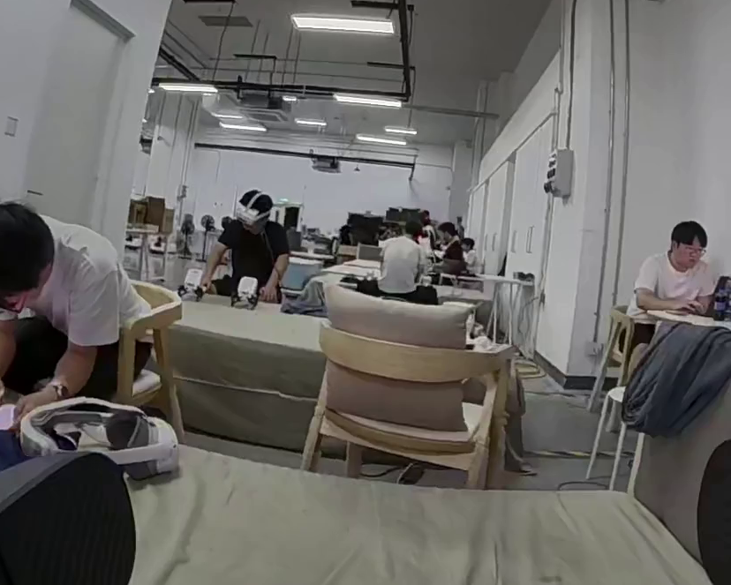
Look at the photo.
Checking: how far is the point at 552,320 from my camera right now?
approximately 397.4 centimeters
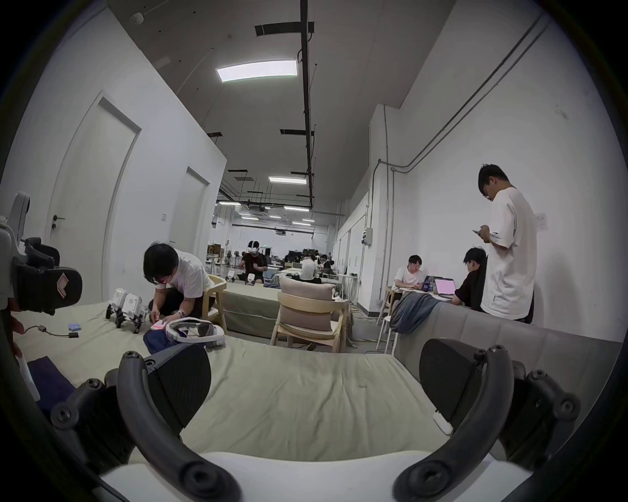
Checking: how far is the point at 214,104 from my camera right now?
approximately 393.3 centimeters
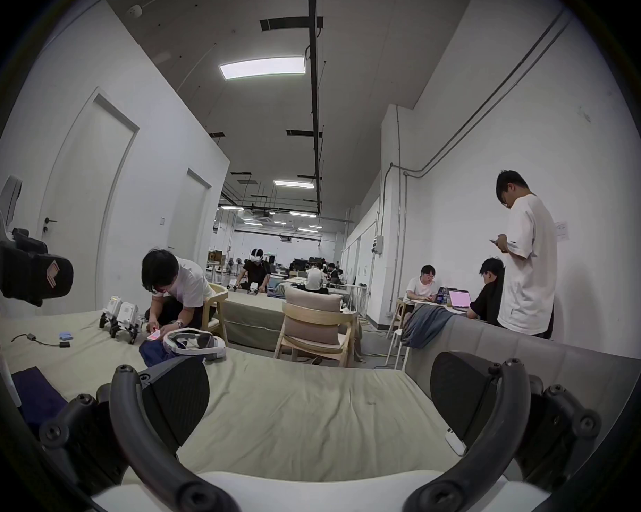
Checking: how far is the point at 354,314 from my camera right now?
approximately 134.8 centimeters
